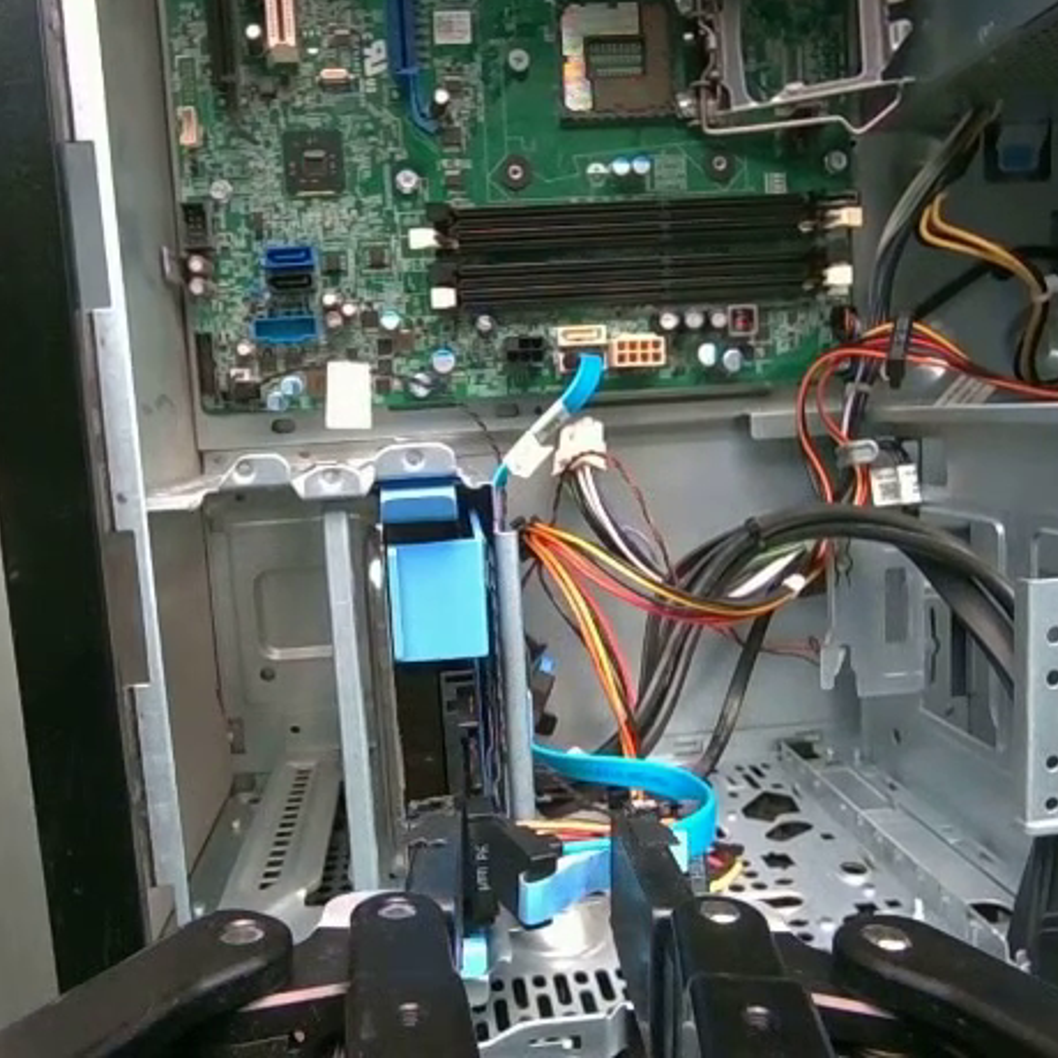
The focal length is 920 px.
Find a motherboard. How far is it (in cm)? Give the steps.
Location: (457, 183)
Edges: (181, 182), (849, 164)
Span in the image = sqrt((849 - 181)**2 + (182 - 164)**2) = 668 px
Actual span ~ 24.9 cm
Distance from the camera = focal length * actual span / span in the image = 920 * 24.9 / 668 = 34.3 cm
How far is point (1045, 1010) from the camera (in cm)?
8.7
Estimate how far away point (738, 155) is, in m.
0.340
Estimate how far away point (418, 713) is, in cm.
21.2
